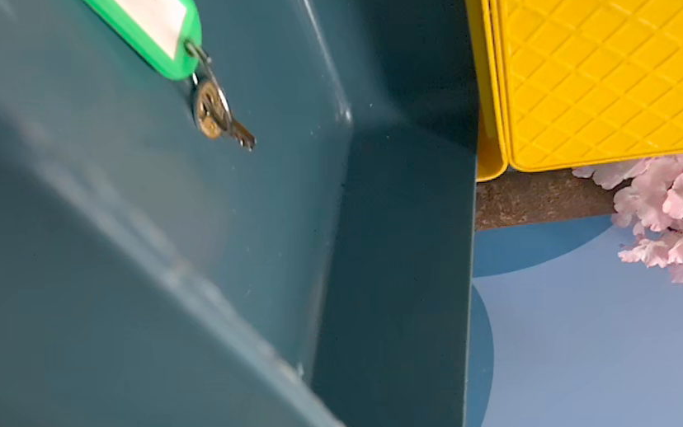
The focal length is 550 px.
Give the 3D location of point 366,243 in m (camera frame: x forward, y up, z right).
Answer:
(0.249, -0.014, 0.009)

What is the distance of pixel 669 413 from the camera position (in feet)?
2.146

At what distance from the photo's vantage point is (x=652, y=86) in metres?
0.231

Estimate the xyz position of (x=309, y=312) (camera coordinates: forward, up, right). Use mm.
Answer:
(236, -41, -15)

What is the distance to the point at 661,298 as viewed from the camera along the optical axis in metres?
0.694

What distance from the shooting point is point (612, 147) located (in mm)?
257

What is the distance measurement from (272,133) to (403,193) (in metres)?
0.069

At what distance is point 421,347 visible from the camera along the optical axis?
8.99 inches

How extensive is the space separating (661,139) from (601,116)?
0.030 meters

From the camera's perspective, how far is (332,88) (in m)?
0.266

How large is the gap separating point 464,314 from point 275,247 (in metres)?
0.081

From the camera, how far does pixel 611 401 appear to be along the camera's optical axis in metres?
0.672

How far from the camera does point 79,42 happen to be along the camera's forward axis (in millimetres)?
128

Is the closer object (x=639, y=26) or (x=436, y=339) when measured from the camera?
(x=639, y=26)

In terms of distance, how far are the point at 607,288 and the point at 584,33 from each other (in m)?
0.570

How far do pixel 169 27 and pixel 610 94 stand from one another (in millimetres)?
167

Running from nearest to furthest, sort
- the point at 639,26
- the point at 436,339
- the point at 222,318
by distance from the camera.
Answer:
1. the point at 222,318
2. the point at 639,26
3. the point at 436,339

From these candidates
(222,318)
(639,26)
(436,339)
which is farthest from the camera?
(436,339)

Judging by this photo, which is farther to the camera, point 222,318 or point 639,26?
point 639,26

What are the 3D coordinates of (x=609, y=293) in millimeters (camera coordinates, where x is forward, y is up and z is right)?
(710, -94, 307)

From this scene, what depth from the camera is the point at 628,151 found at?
25.9 centimetres
